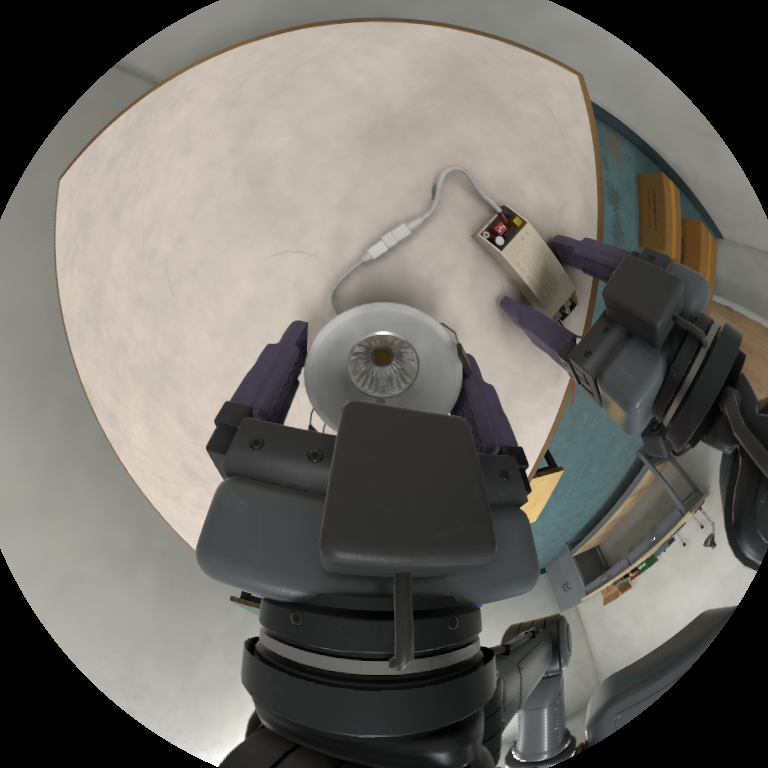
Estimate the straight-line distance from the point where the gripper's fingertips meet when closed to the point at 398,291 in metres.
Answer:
0.060

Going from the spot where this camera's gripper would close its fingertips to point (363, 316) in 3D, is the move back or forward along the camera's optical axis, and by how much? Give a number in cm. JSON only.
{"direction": "back", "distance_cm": 3.7}

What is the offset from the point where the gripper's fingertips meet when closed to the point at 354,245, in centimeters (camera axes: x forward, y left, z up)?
(1.0, 2.1, 8.4)

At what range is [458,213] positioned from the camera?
0.154 meters

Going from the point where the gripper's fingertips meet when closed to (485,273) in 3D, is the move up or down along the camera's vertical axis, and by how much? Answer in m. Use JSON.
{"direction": "up", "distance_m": 0.070}

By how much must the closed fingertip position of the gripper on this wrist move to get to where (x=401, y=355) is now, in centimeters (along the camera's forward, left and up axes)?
(0.7, -1.3, 0.0)

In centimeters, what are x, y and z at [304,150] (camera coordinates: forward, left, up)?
(12.6, 6.0, 17.8)

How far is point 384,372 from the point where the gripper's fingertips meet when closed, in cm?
1.8

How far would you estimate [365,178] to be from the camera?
141 millimetres

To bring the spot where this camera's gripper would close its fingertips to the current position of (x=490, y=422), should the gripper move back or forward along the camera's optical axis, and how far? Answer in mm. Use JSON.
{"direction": "back", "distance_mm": 49}

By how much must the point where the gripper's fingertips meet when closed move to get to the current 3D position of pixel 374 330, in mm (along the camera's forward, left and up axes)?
(-15, 4, 12)

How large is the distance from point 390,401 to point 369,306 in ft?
0.230

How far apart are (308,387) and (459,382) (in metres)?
0.083

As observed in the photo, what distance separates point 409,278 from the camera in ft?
0.589

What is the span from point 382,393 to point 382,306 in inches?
2.65

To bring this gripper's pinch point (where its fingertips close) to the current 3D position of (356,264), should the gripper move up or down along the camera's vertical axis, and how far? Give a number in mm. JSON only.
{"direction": "up", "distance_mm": 68}

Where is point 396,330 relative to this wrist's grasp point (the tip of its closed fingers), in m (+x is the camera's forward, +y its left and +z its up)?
(-0.016, -0.008, 0.012)

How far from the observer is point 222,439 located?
0.238ft

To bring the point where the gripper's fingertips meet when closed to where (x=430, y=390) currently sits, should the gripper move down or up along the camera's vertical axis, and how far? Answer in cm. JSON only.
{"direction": "down", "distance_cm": 2.3}

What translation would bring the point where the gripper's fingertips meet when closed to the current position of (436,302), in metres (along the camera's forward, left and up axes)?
(0.031, -0.043, 0.046)
